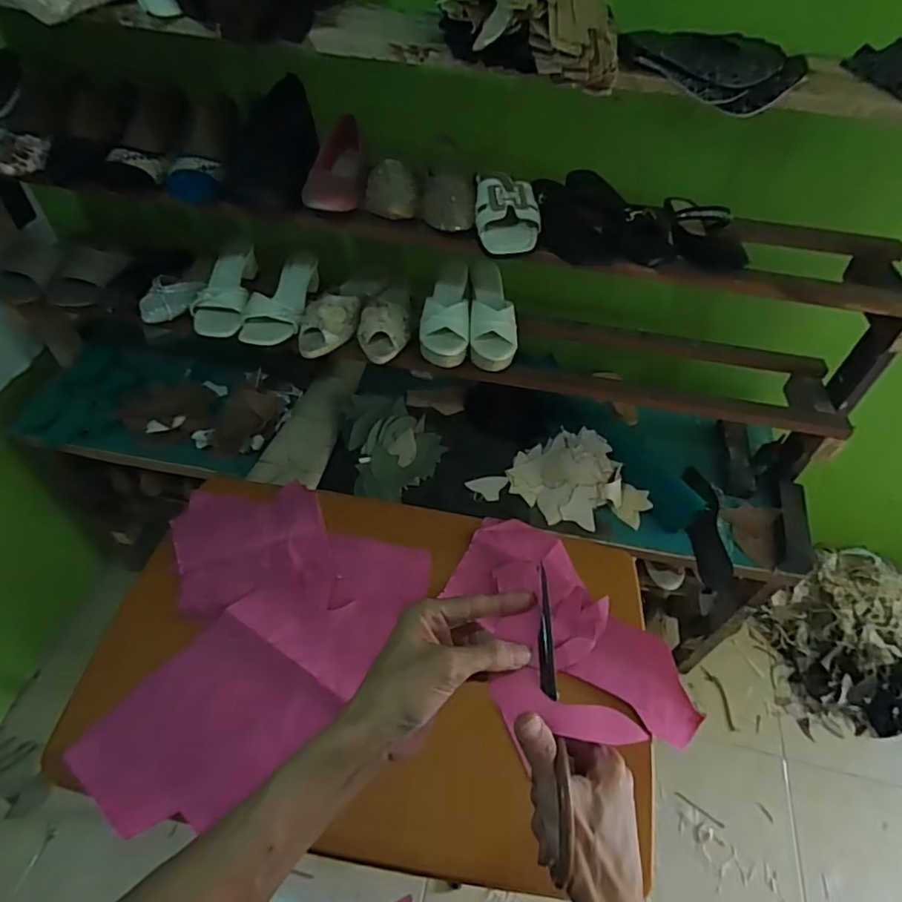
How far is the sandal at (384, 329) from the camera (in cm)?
101.8
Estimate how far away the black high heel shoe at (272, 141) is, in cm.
82.8
